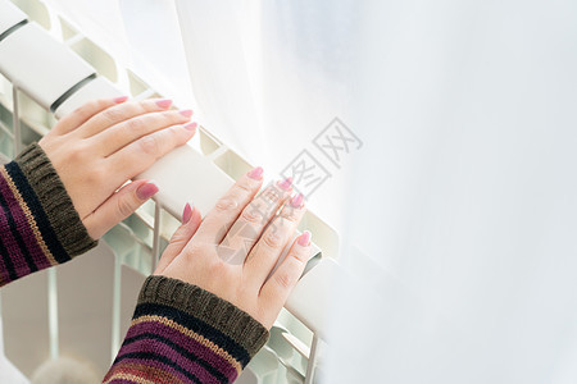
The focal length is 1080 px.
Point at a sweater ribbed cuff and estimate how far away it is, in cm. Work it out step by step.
Position in the image: (207, 310)
Edges: (145, 280), (267, 339)
Apparent size = √((267 - 145)² + (339 - 280)²) = 136 px
Real size ≈ 9.5 cm
Depth = focal length × real size / apparent size = 1080 × 9.5 / 136 = 75.4 cm
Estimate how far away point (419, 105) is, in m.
0.58
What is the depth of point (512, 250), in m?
0.58
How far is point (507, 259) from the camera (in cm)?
58.8
